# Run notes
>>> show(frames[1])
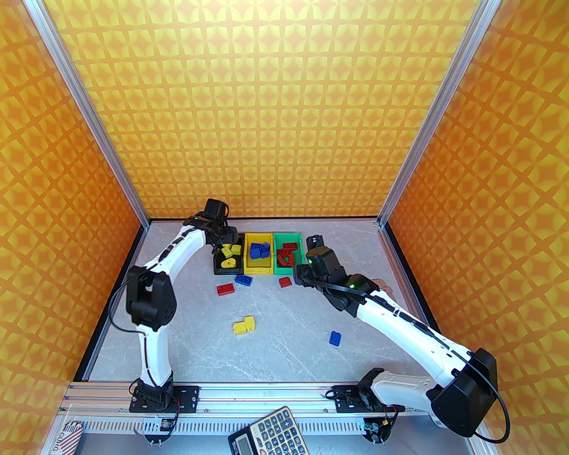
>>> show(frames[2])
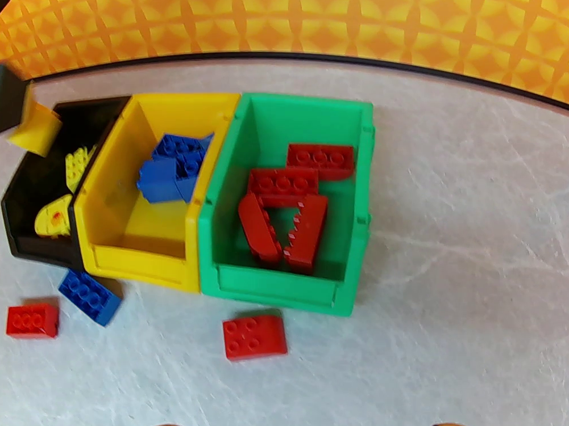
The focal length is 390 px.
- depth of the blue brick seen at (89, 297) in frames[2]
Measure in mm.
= 313
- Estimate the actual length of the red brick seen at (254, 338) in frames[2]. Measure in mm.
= 49
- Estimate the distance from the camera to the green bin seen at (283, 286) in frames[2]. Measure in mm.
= 288
